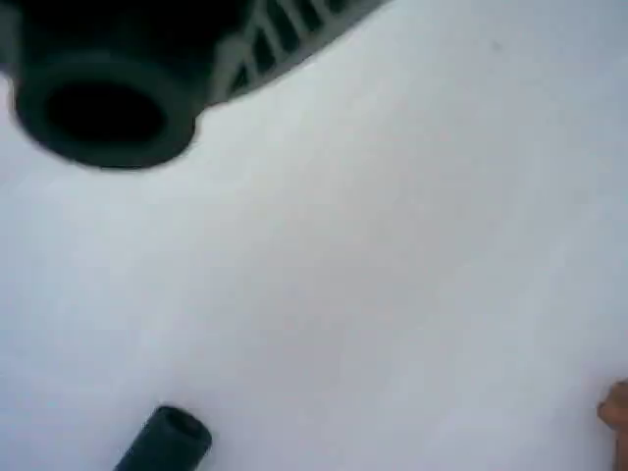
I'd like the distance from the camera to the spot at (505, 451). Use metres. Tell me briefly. The camera is 0.258 m from the spot at (505, 451).
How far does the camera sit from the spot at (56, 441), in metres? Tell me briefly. I'd say 0.238 m.
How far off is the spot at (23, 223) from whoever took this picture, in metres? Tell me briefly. 0.267 m, roughly.
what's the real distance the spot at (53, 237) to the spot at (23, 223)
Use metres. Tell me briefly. About 0.021 m.
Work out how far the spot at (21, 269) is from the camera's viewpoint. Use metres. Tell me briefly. Roughly 0.260 m from the viewpoint.
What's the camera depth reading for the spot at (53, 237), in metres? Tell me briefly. 0.266 m or so.
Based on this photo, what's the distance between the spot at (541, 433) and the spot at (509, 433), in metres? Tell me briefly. 0.019 m
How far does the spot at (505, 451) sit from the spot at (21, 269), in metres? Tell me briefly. About 0.300 m apart.
